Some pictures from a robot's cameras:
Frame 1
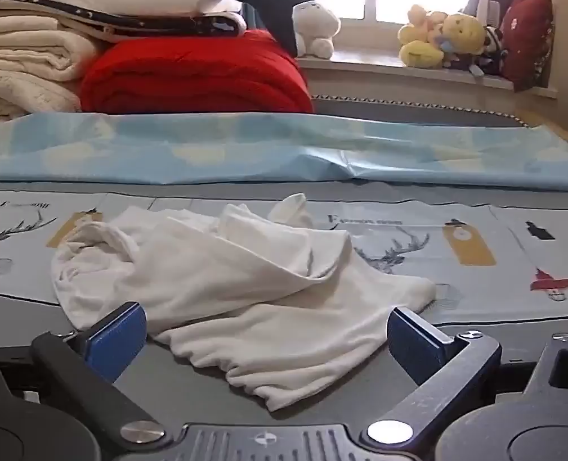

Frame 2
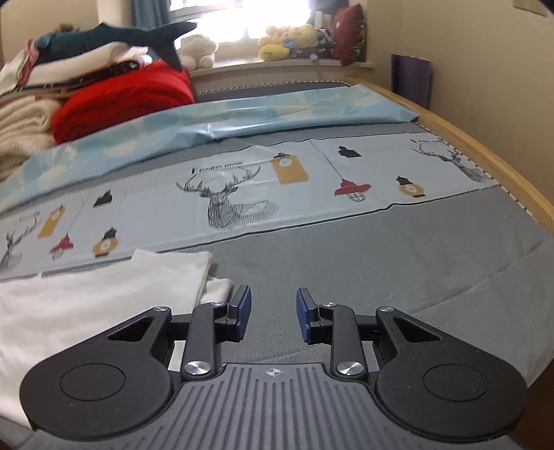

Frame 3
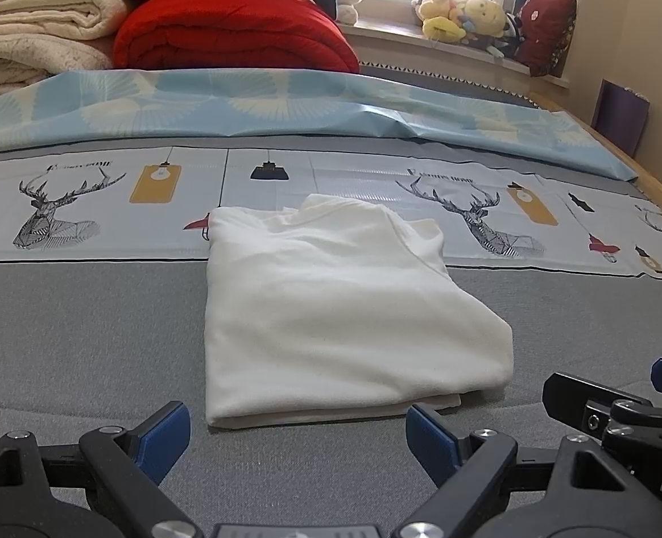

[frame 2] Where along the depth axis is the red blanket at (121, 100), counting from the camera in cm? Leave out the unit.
69.5
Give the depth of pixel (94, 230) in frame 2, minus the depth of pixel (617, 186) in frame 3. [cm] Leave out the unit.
-46.0
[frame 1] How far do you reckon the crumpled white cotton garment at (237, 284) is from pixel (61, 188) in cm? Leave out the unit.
54.9
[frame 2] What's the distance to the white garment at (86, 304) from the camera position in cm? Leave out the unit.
30.3
